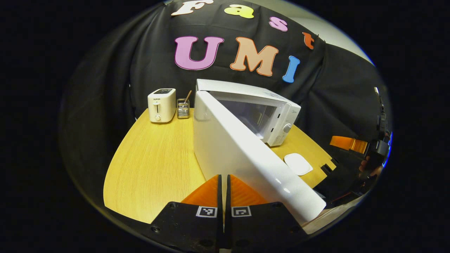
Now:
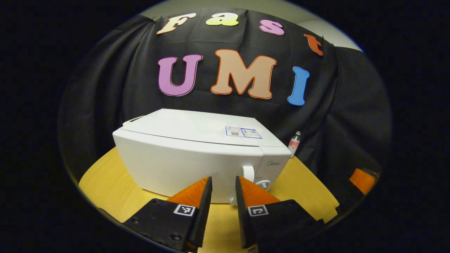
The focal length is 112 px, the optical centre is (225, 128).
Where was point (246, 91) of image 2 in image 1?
[255, 69]
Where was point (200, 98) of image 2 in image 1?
[218, 72]
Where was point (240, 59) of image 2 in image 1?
[254, 46]
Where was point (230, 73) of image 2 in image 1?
[245, 56]
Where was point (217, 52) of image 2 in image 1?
[237, 39]
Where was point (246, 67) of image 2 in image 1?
[258, 52]
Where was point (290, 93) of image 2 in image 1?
[284, 74]
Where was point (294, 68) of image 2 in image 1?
[289, 56]
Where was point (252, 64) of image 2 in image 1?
[262, 50]
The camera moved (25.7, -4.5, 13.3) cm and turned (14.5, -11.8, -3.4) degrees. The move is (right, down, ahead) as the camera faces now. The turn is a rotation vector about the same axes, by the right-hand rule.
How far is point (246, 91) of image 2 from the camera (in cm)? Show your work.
Match in image 1: (255, 69)
Lens distortion: too large to triangulate
Depth ≈ 55.1 cm
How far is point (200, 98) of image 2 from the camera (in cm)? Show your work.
Match in image 1: (218, 72)
Lens distortion: too large to triangulate
Depth ≈ 58.1 cm
